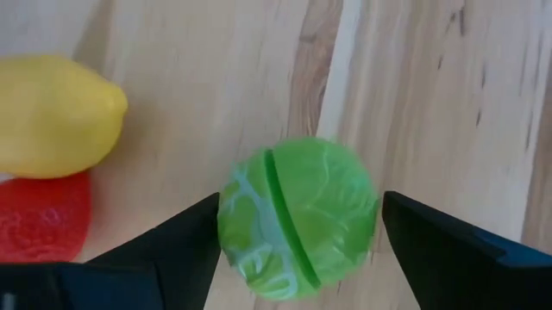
Should a person facing the camera turn left to look at the lemon? Answer: no
To carry the lemon over to the green round produce, should the arm head toward the left side of the frame? Answer: no
